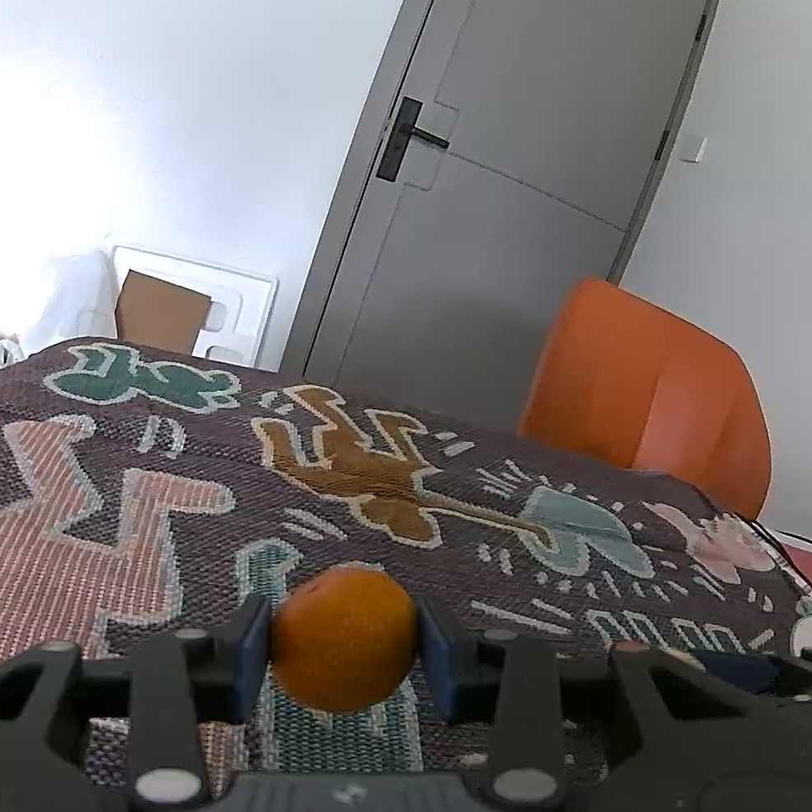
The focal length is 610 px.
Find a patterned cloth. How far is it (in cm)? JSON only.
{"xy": [102, 494], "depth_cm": 27.5}
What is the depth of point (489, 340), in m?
1.726
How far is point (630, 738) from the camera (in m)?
0.071
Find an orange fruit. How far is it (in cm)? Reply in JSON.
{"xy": [344, 642], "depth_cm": 12.3}
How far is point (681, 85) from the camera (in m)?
1.363
